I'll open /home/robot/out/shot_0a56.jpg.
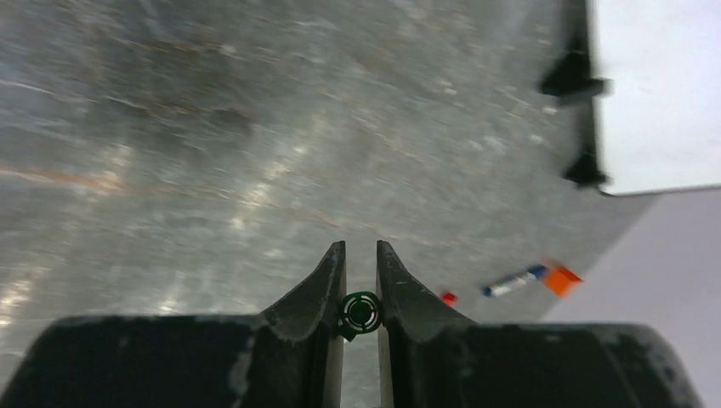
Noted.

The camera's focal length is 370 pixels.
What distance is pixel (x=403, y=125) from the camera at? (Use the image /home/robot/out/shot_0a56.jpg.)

199 mm.

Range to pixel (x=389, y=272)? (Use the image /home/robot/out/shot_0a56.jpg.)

111 mm.

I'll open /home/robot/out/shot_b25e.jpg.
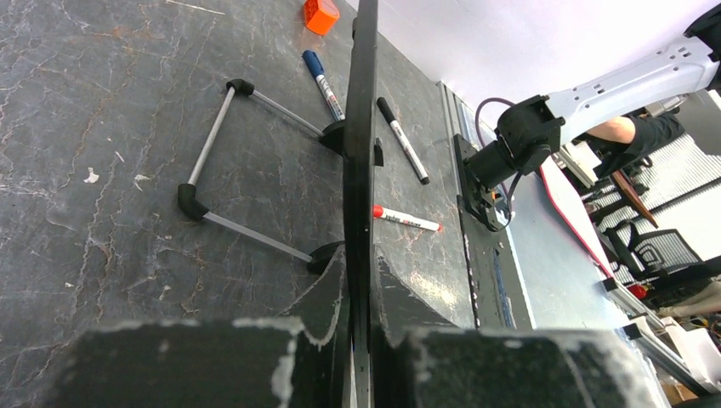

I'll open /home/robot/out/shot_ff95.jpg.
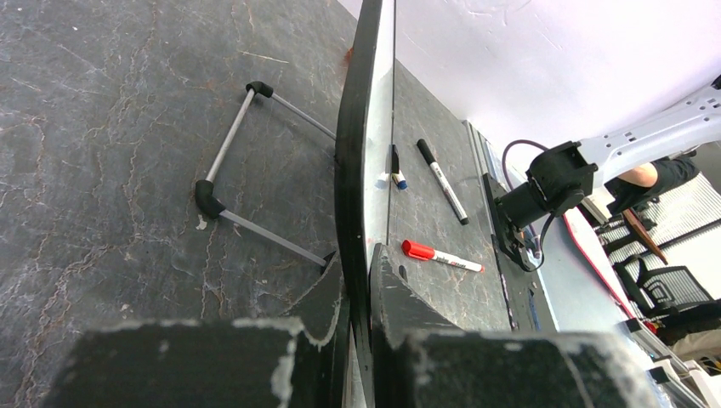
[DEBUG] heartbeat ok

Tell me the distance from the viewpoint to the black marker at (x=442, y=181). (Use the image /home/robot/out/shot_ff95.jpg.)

515 mm.

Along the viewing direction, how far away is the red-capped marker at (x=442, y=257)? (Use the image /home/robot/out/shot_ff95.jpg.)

393 mm.

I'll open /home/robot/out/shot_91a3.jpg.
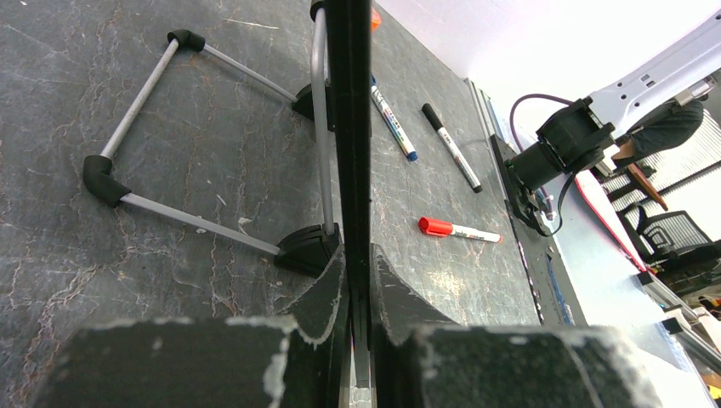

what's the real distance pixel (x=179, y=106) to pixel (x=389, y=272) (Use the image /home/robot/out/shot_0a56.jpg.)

94 mm.

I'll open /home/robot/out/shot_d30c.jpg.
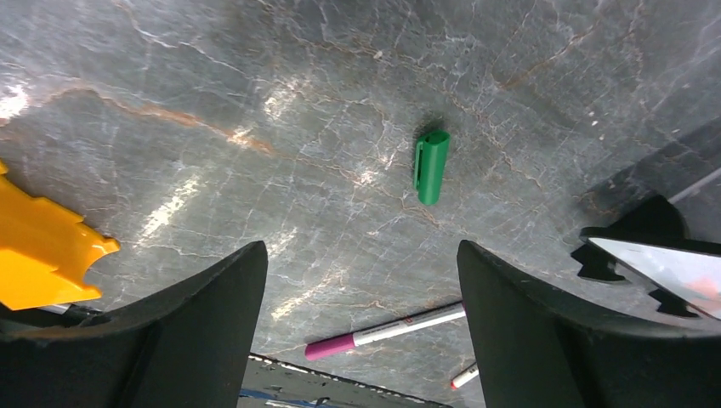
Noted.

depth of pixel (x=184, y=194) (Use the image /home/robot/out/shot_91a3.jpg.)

199 mm.

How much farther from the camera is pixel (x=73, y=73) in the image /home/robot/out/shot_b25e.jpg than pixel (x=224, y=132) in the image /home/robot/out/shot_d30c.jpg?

73 mm.

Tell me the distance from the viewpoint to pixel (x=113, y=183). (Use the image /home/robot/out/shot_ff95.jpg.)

199 mm.

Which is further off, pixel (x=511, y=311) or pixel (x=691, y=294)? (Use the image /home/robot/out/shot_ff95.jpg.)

Pixel (x=691, y=294).

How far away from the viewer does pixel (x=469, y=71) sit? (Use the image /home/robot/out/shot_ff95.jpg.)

778 mm.

